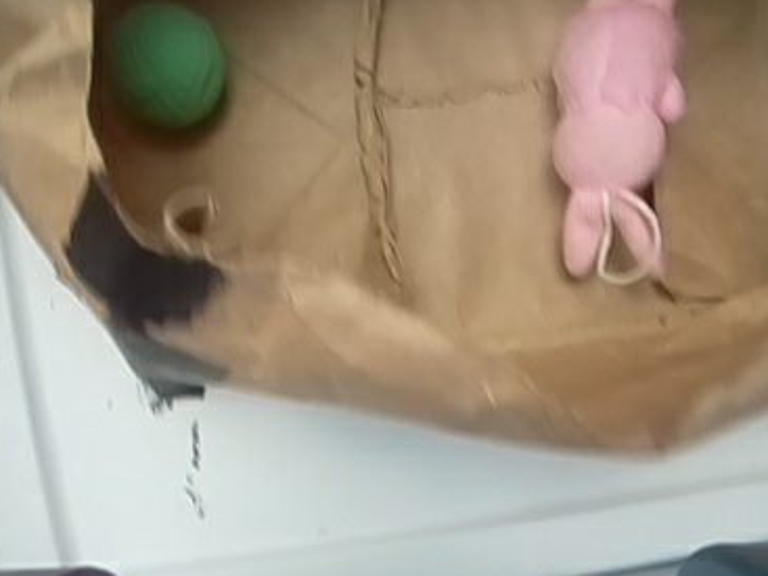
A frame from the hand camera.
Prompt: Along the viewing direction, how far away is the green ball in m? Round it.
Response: It's about 0.24 m away.

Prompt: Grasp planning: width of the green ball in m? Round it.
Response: I'd estimate 0.04 m.

